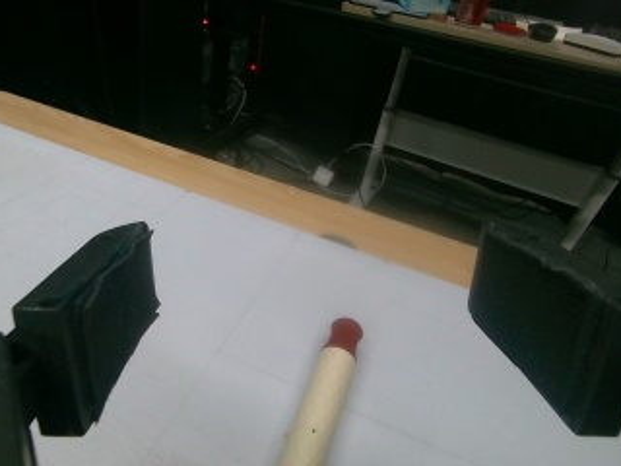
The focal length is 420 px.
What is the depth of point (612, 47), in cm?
98.7
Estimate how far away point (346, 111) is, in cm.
173.2
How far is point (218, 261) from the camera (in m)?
0.341
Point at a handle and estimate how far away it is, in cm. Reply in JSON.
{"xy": [325, 393], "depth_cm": 23.3}
